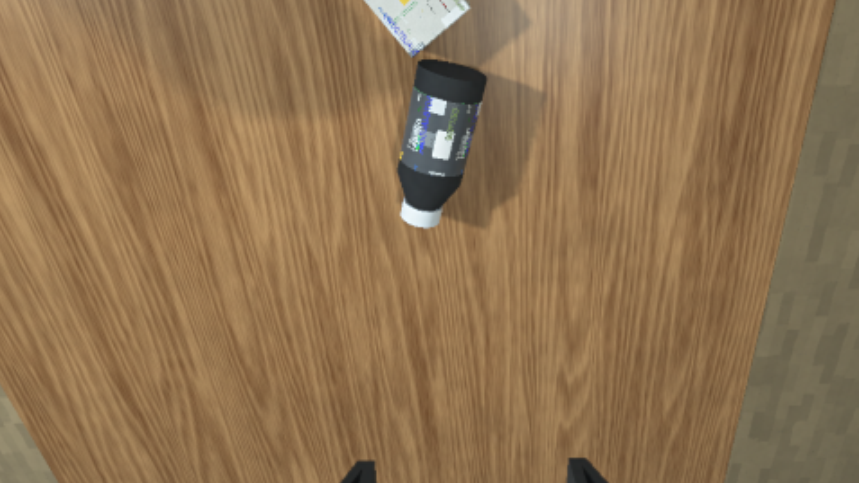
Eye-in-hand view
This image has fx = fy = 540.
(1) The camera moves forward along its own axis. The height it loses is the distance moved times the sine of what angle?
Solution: 60°
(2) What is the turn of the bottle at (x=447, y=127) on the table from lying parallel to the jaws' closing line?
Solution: 77°
